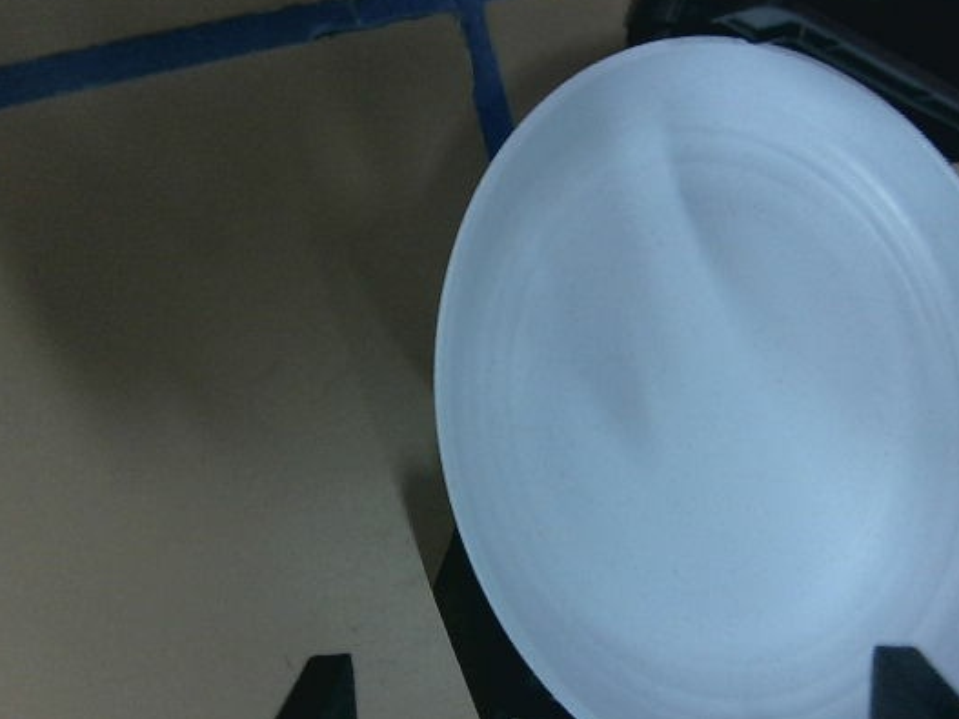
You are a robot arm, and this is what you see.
Checking: how far is the plate at (739, 379) from my camera right now? A rough figure will do.
Answer:
0.26 meters.
The plate at (739, 379) — how much sideways and how much up or down to line up? A rough figure will do.
Answer:
Right: 0.05 meters; up: 0.04 meters.
